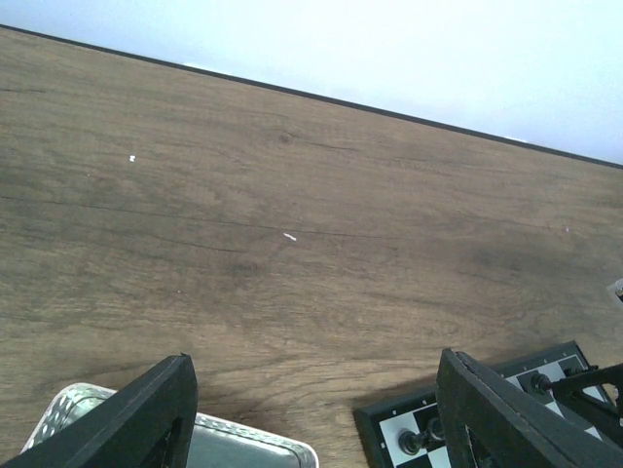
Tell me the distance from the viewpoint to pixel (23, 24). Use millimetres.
about 462 millimetres

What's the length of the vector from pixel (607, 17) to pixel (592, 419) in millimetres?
about 508 millimetres

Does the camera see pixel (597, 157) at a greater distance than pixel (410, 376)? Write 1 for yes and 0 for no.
1

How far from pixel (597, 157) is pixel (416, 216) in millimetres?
about 516 millimetres

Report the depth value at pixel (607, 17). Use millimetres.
about 501 millimetres

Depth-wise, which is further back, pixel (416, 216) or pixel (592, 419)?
pixel (416, 216)

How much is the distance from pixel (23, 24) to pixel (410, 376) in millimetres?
about 601 millimetres

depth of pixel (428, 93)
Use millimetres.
about 583 millimetres

